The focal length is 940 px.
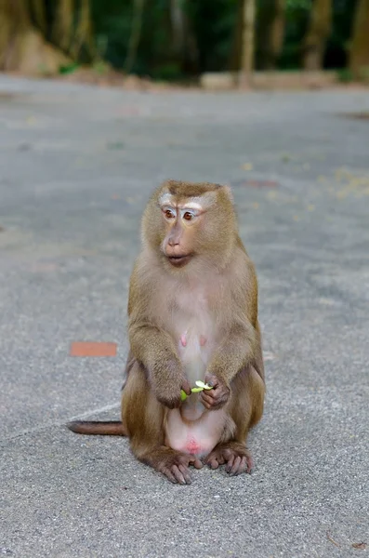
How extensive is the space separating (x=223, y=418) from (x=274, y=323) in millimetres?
1746

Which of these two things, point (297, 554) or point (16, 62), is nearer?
point (297, 554)

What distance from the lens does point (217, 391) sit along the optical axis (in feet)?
10.3

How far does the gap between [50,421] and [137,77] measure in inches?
834

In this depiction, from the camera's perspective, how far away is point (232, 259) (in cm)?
330

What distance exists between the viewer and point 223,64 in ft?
104

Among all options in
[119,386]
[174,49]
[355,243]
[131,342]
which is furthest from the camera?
[174,49]

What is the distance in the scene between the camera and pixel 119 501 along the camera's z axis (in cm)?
308

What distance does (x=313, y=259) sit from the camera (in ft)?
20.9

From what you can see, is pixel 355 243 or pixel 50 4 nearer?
pixel 355 243

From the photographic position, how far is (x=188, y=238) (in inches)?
124

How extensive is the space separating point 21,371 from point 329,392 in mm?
1401

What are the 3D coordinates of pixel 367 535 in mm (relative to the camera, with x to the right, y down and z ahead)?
(560, 783, 2875)

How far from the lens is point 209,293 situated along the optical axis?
3309 millimetres

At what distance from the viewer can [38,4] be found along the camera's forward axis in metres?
23.4

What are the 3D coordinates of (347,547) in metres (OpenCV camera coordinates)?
(0.48, 0.80, 2.80)

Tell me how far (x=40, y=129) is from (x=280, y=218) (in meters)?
6.41

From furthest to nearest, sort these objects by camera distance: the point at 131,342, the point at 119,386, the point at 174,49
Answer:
the point at 174,49
the point at 119,386
the point at 131,342

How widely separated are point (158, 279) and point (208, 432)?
0.60 meters

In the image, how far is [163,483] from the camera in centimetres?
323

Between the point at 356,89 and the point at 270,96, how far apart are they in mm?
3065

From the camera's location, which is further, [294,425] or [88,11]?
[88,11]

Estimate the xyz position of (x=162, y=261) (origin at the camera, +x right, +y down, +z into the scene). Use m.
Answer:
(-0.08, -0.06, 3.25)
